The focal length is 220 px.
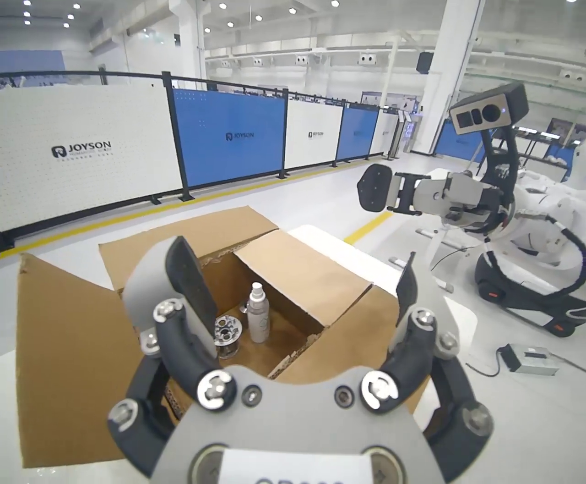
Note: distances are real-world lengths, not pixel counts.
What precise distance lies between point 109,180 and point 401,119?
6.326m

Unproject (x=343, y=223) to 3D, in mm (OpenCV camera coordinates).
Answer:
(478, -195, 2367)

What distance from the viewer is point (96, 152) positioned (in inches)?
66.42

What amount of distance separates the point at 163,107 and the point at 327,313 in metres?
2.416

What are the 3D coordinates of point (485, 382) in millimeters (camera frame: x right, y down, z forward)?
(939, 715, 1025)

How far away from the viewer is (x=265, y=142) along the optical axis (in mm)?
2925

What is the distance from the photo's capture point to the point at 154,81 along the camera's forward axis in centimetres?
176.5

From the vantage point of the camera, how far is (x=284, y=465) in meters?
0.047

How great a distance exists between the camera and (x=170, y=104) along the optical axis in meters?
1.931

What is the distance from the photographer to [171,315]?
71mm

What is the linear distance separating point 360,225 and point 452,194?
2.215 meters

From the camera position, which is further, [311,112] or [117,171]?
[311,112]

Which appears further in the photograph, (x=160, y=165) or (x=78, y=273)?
(x=160, y=165)

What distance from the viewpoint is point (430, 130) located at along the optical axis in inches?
236.73

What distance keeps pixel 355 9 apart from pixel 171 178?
22.418 ft

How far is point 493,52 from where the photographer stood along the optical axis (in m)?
4.981

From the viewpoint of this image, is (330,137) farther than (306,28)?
No

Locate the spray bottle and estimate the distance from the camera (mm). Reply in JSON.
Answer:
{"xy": [258, 316], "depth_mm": 372}
